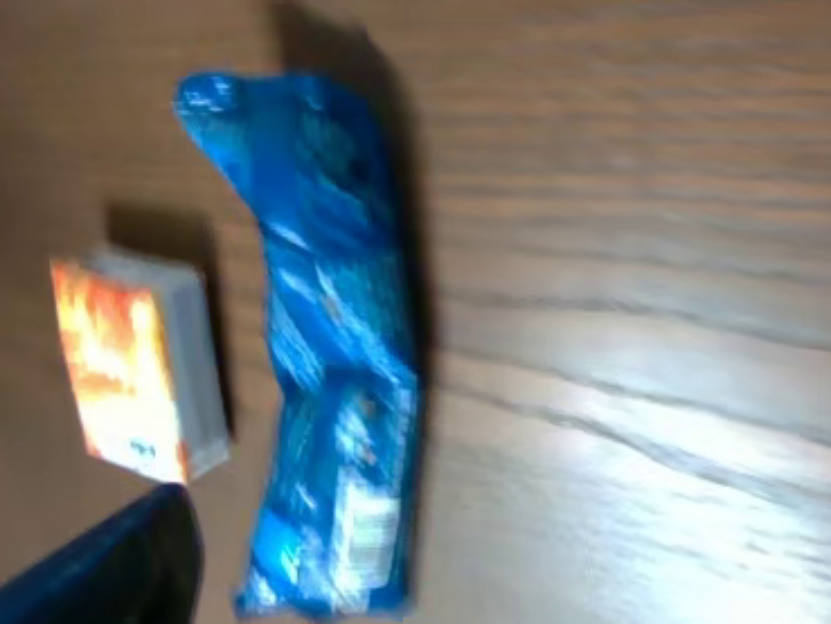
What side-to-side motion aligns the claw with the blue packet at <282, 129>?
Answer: It's 59 millimeters to the left.
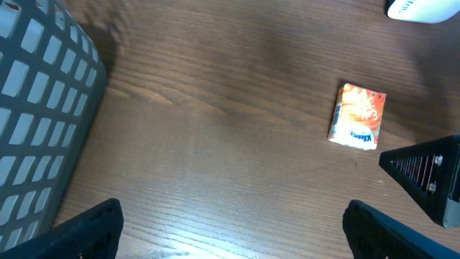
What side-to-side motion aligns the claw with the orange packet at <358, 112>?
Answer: It's 160 millimeters to the right.
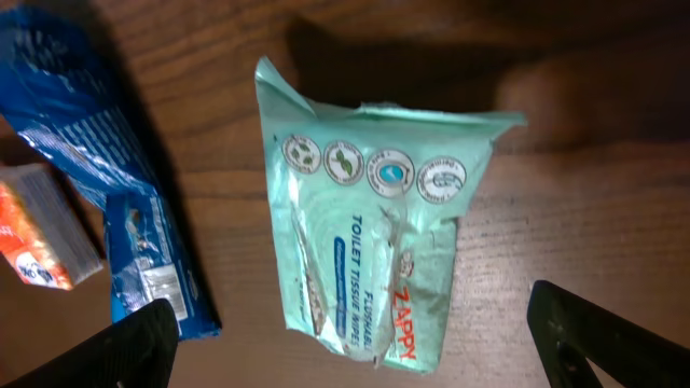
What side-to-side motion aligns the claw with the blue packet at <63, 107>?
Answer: It's 113 millimeters to the left.
